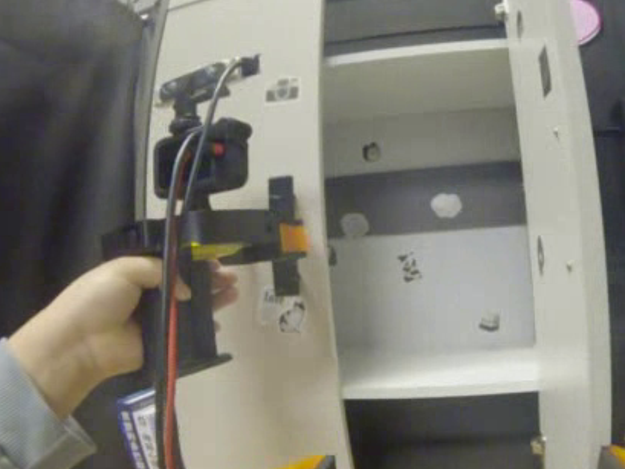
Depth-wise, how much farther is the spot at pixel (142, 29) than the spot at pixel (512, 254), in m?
0.492 m

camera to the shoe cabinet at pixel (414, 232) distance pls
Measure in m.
0.854 m

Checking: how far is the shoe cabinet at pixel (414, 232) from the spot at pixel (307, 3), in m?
0.476 m

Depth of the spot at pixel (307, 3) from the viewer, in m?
0.602 m

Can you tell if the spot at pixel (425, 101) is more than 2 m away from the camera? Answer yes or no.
no

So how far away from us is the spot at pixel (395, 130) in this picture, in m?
0.862 m

